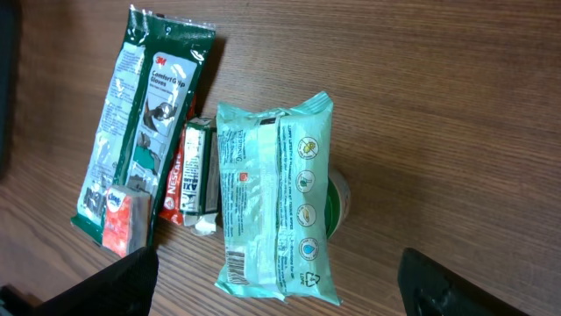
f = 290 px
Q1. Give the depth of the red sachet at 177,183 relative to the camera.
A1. 31.6 cm.

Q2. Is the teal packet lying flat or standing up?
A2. lying flat

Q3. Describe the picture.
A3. Several packets, including a large teal one and a dark green 3M pack, lie together on a brown wood-grain surface, with dark gripper parts at the edges.

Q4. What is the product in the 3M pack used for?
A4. protecting and gripping with the hands

